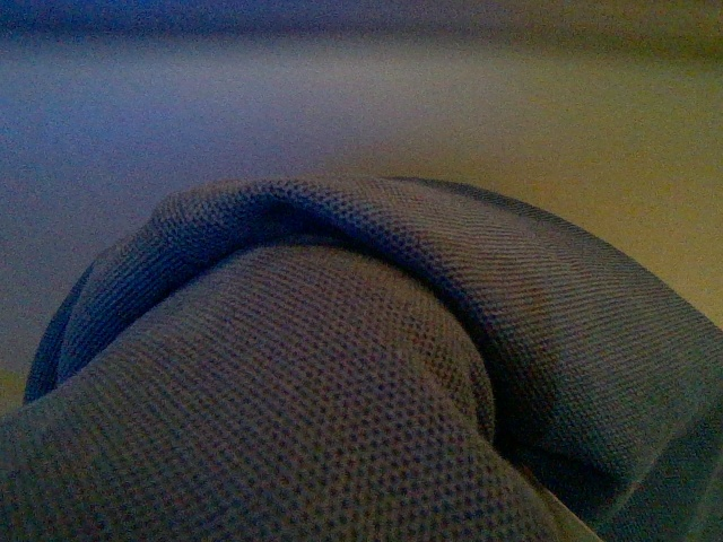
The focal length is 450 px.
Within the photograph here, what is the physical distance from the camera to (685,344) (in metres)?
0.086

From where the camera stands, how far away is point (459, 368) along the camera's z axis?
0.062 m

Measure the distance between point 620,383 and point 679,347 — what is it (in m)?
0.019

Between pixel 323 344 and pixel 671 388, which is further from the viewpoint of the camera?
pixel 671 388

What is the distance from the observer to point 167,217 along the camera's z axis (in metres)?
0.072

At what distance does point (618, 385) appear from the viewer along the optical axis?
0.250ft

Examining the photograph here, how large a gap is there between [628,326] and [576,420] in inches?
0.85

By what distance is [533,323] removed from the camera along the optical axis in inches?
2.76

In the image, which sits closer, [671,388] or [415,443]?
[415,443]

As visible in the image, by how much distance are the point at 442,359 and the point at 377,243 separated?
0.063ft

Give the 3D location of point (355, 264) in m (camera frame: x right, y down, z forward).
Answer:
(-0.001, -0.002, 0.066)

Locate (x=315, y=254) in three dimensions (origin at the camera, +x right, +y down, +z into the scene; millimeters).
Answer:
(-7, -3, 67)

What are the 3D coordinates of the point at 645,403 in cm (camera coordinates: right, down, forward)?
(5.0, 2.2, 7.8)

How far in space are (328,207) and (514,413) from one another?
1.75 inches

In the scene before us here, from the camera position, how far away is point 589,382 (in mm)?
73

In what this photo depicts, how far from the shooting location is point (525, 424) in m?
0.073

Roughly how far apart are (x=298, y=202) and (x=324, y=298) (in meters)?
0.016

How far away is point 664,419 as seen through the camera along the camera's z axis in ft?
0.267

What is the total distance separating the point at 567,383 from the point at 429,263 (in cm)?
3.0

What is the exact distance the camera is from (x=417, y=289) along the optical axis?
0.066m
